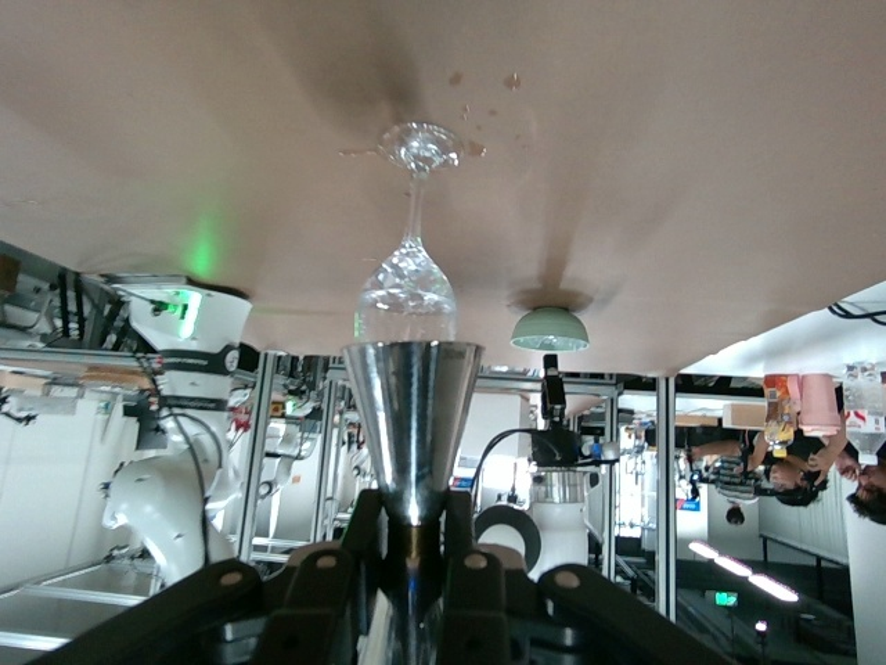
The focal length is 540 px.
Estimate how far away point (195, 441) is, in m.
0.875
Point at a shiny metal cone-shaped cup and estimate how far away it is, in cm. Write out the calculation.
Pixel: (413, 387)
Opposite edges: (413, 342), (413, 525)
Apparent size = 525 - 342 = 183 px
Physical size: about 4.8 cm
Distance from the camera = focal length * physical size / apparent size = 540 * 4.8 / 183 = 14.2 cm
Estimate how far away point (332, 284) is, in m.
0.851
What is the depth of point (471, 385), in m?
0.147
